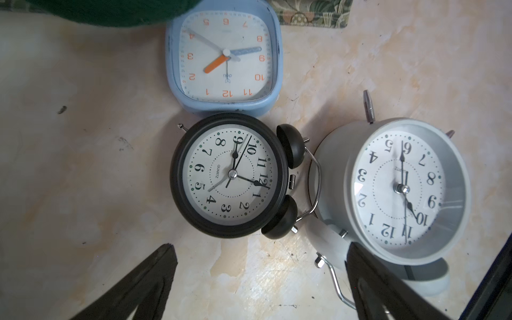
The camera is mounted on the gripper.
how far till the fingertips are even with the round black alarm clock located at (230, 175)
5 cm forward.
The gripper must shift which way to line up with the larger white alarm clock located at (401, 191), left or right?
The larger white alarm clock located at (401, 191)? right.
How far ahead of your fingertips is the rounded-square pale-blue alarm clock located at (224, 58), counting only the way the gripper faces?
About 10 cm, forward only.
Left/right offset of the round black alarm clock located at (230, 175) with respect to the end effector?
2 cm to the left.
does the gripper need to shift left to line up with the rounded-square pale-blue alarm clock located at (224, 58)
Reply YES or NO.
YES.
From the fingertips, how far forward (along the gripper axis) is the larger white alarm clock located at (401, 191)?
Close to 5 cm.
